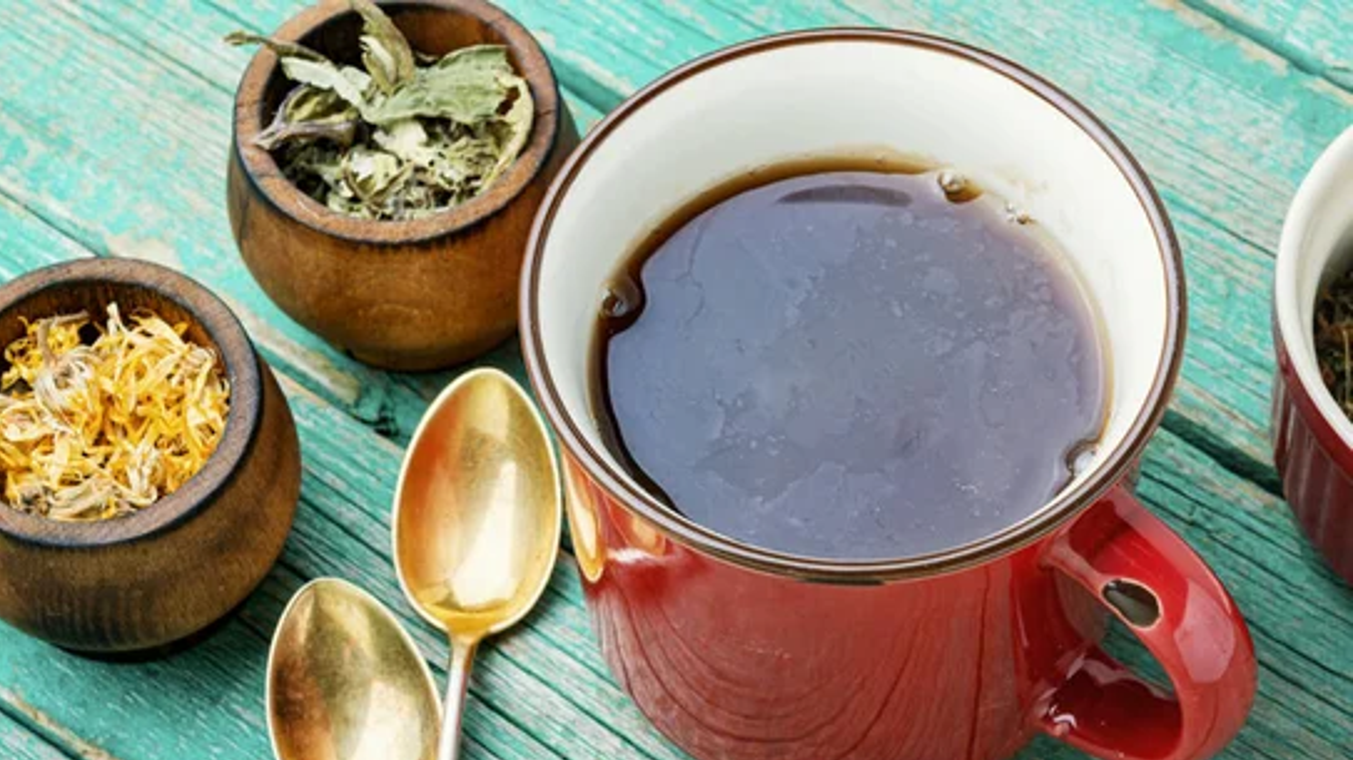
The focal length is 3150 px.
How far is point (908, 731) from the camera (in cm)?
44.2
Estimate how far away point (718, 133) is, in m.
0.455
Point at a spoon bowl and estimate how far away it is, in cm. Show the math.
Location: (477, 509)
Edge pixels: (467, 636), (489, 370)
Size in the image = sqrt((489 - 467)^2 + (636 - 370)^2) = 267 px
Real size ≈ 4.2 cm
Depth = focal length * real size / size in the image = 3150 * 4.2 / 267 = 49.6 cm
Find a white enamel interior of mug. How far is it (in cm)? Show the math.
Location: (855, 120)
Edge pixels: (566, 175), (1144, 205)
Size in the image = sqrt((1144 - 566)^2 + (205 - 175)^2) = 579 px
Real size ≈ 8.2 cm
Depth = focal length * real size / size in the image = 3150 * 8.2 / 579 = 44.6 cm
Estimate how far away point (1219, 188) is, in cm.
52.1
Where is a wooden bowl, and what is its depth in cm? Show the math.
Location: (130, 549)
Edge pixels: (6, 285), (190, 634)
Size in the image = sqrt((190 - 6)^2 + (634 - 285)^2) = 395 px
Real size ≈ 5.8 cm
Depth = focal length * real size / size in the image = 3150 * 5.8 / 395 = 46.3 cm
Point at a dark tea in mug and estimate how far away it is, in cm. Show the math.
Location: (850, 362)
Edge pixels: (596, 352), (1105, 372)
Size in the image = sqrt((1105 - 596)^2 + (372 - 352)^2) = 509 px
Real size ≈ 7.1 cm
Depth = focal length * real size / size in the image = 3150 * 7.1 / 509 = 43.9 cm
